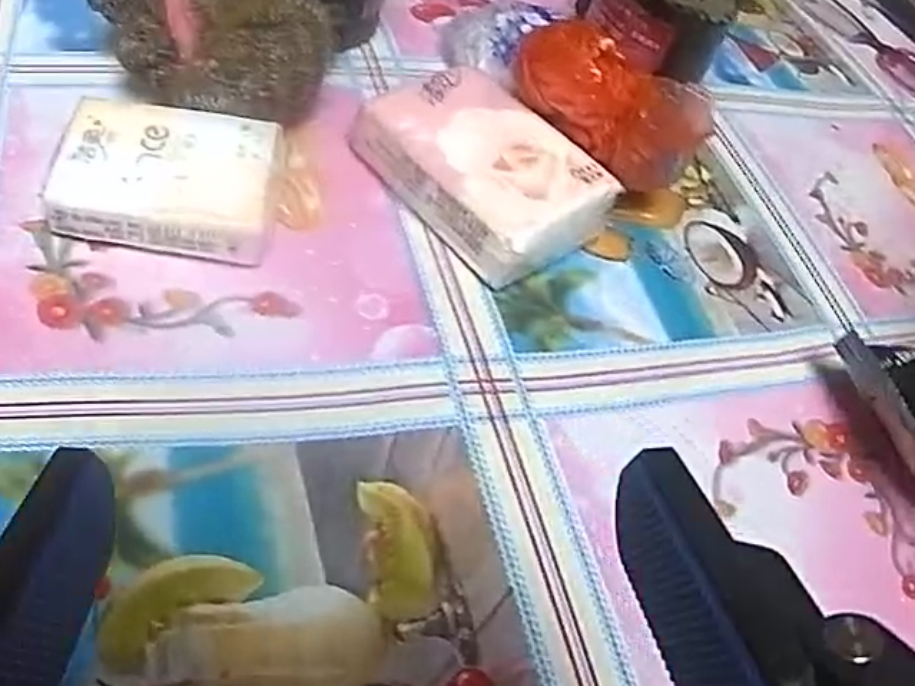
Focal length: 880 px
### Which is horizontally closer to the right edge of the image, the woven scrubber or the packet located at (888, 417)?
the packet

### Which half of the picture would contain the woven scrubber, right or left, after a flip that keeps the left and right edges where they are?
left

### To centre the white tissue pack located at (155, 199) by trimming the frame, which side should I trim, left or right?
right

### In an unaltered print of this photo, which half, right or left, should you tell a friend to check for the packet located at (888, 417)?
right

### After the wrist spins the camera 360 degrees about its viewing axis, where does the white tissue pack located at (155, 199) appear, left or right?
left

